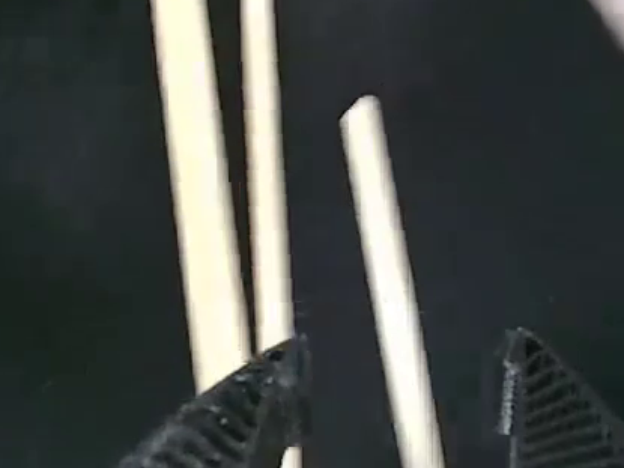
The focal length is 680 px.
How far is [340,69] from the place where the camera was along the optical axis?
18.5 cm

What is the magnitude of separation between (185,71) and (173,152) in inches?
0.85

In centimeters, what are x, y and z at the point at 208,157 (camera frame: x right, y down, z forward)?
(-2.8, -2.0, 18.5)

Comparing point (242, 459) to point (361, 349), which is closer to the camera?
point (242, 459)

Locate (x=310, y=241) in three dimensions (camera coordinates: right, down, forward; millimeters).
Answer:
(0, 2, 185)

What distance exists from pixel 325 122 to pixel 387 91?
19mm

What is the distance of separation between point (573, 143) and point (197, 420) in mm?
131

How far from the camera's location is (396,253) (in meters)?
0.185

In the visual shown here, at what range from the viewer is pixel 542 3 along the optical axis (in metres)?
0.186

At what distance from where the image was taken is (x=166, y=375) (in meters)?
0.185

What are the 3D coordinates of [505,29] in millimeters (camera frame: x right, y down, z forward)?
(53, -55, 186)

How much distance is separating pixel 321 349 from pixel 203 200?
0.051 metres

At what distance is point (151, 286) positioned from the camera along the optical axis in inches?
7.30

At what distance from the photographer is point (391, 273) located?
0.606ft

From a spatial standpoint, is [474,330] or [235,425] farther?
[474,330]

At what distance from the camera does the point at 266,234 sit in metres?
0.185

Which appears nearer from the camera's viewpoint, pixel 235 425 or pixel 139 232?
pixel 235 425

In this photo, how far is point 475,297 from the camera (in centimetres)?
18.6

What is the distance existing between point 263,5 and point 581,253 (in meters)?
0.109

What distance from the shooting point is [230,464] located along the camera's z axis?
9.9 cm

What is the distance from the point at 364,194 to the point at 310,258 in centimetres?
2.3
